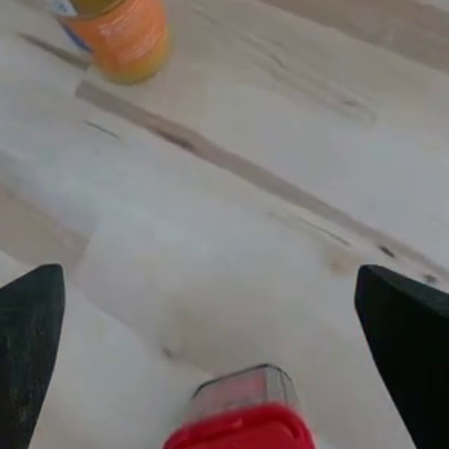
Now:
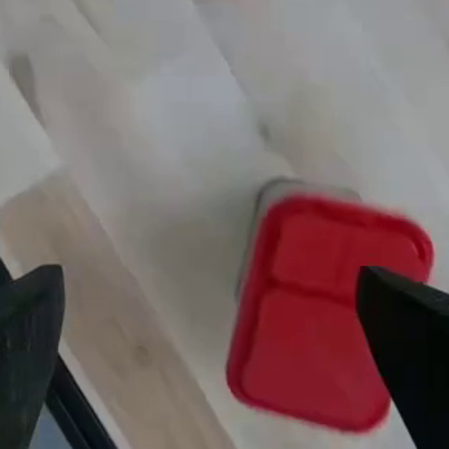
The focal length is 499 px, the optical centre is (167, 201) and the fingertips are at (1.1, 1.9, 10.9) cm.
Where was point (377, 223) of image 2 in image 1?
[246, 424]
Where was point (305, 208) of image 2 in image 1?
[185, 440]
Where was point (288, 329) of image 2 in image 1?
out of view
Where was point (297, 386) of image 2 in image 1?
out of view
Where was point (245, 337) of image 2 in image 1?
out of view
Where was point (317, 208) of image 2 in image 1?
[194, 435]
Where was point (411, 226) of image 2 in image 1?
[276, 410]
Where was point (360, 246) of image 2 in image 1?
out of view
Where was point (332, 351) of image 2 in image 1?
out of view
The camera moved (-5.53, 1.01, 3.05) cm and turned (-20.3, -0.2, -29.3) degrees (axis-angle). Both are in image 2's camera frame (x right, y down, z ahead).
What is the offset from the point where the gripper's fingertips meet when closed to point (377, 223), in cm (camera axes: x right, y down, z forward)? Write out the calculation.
Match in image 1: (246, 424)
Lens distortion: small
Corrected for the turn = (246, 424) rotated by (20.3, 0.2, 29.3) degrees = (174, 250)
Parallax in x = 174 − 377 = -203 px
Pixels from centre = 174 − 167 = 7 px
Depth = (focal length × move right − pixels from centre × move ahead) / parallax = (499 × (-5.53) − 7 × 3.05) / (-203) = (-2759.47 − 21.35) / (-203) = -2780.82 / (-203) = 13.7 cm
Right of the camera = (x − centre x) × depth / focal length = (377 − 167) × 13.7 / 499 = 5.8 cm
Down from the camera = (y − centre y) × depth / focal length = (223 − 201) × 13.7 / 499 = 0.6 cm
From the fingertips = (right, down, depth) − fingertips = (5.8, 0.6, 13.7) − (1.1, 1.9, 10.9) = (4.7, -1.3, 2.8) cm
Would closing now pinch that exact spot? no
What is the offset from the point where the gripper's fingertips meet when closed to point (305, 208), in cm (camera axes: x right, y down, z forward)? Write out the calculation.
Match in image 1: (185, 440)
Lens distortion: small
Corrected for the turn = (185, 440) rotated by (20.3, 0.2, 29.3) degrees = (119, 235)
Parallax in x = 119 − 305 = -186 px
Pixels from centre = 119 − 167 = -48 px
Depth = (focal length × move right − pixels from centre × move ahead) / parallax = (499 × (-5.53) − (-48) × 3.05) / (-186) = (-2759.47 − (-146.4)) / (-186) = -2613.07 / (-186) = 14.0 cm
Right of the camera = (x − centre x) × depth / focal length = (305 − 167) × 14.0 / 499 = 3.9 cm
Down from the camera = (y − centre y) × depth / focal length = (208 − 201) × 14.0 / 499 = 0.2 cm
From the fingertips = (right, down, depth) − fingertips = (3.9, 0.2, 14.0) − (1.1, 1.9, 10.9) = (2.8, -1.7, 3.1) cm
Would closing now pinch that exact spot? no
